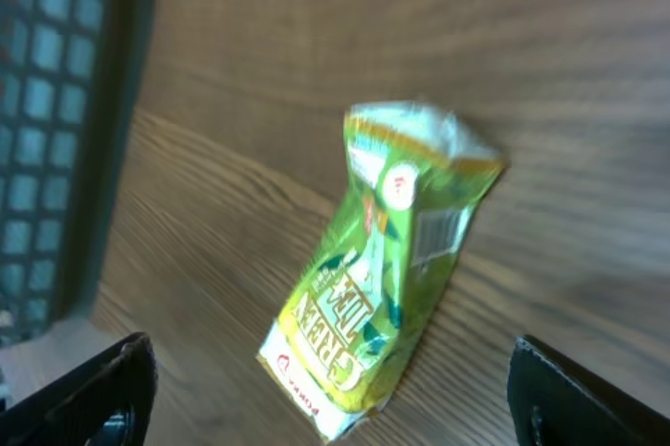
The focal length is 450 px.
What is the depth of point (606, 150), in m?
0.153
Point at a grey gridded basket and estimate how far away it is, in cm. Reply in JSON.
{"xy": [20, 20], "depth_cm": 30.3}
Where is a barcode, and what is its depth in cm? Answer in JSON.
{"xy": [439, 228], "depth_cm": 16.4}
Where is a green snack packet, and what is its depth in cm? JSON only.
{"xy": [424, 168], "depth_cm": 14.6}
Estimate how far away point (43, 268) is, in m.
0.381
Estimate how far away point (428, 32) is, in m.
0.201
